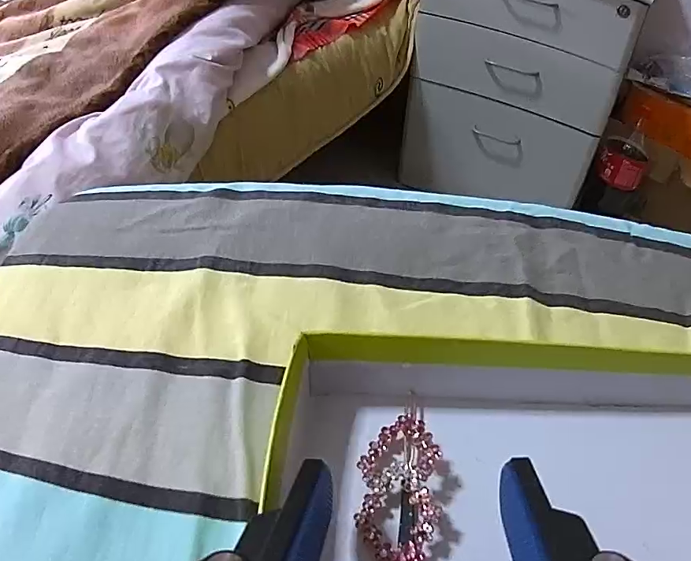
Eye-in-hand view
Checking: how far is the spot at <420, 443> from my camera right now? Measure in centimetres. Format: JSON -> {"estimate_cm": 14.8}
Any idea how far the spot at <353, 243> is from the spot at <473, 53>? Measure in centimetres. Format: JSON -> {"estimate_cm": 73.5}
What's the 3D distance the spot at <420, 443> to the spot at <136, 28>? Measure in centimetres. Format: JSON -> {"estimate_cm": 71.9}
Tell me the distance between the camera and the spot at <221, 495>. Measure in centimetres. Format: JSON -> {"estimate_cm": 14.0}
